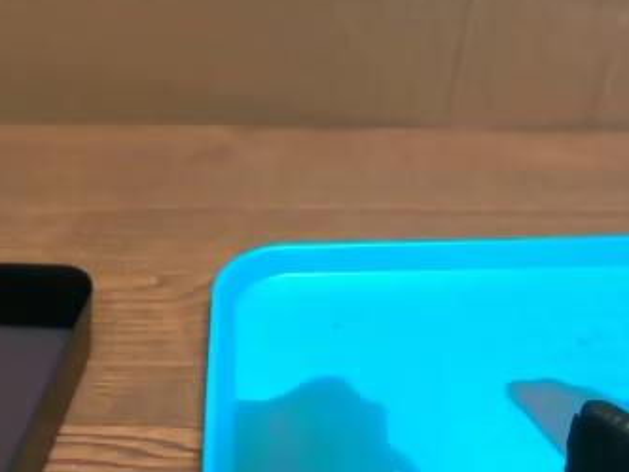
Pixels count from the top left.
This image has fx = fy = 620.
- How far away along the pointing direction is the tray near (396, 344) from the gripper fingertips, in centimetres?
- approximately 20.7 centimetres
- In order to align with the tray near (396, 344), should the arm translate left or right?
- right
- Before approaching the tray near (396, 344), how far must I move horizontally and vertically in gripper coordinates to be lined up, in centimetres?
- right 7.1 centimetres, then down 14.7 centimetres
